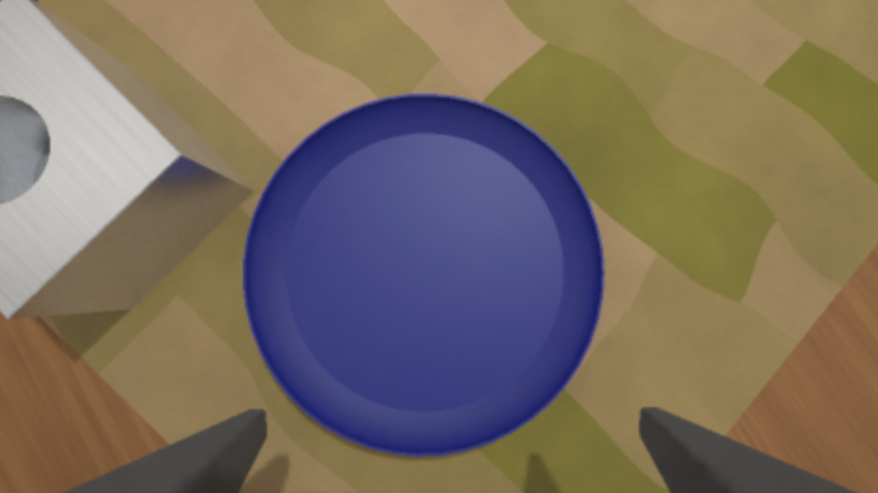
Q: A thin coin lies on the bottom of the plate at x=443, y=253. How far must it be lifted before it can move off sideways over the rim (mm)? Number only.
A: 12
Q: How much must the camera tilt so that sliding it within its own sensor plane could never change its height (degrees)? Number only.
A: 5
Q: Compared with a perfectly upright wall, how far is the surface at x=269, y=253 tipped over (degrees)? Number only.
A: 53
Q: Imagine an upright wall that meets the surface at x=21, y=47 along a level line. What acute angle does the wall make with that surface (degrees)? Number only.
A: 90
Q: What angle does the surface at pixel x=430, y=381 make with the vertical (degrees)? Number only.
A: 90
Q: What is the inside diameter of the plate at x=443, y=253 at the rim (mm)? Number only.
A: 145
